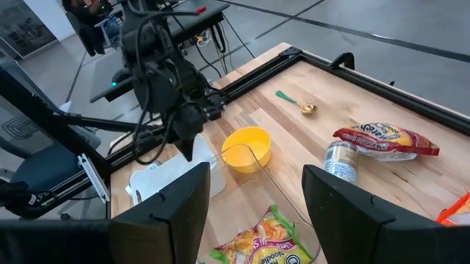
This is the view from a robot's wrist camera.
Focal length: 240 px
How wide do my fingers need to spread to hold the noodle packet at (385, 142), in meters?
Approximately 0.068 m.
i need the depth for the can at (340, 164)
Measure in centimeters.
Approximately 41.9 cm.
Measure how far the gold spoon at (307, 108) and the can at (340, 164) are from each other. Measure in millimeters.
Approximately 230 mm.
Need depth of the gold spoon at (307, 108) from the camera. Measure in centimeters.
Approximately 61.7 cm.
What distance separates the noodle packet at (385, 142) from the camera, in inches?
Approximately 15.8 in.
